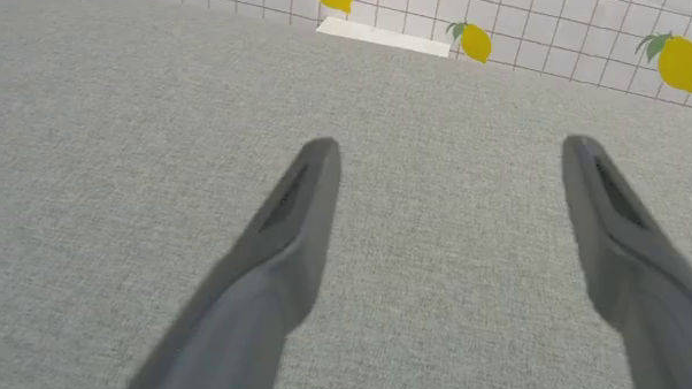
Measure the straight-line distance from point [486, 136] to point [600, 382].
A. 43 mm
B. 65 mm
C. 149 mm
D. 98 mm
C. 149 mm

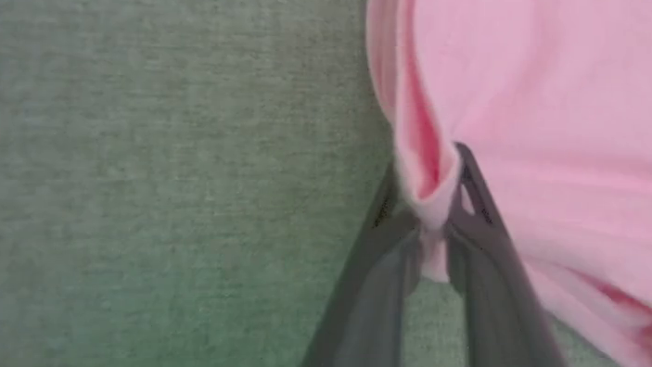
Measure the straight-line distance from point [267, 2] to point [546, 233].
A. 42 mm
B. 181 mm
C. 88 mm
C. 88 mm

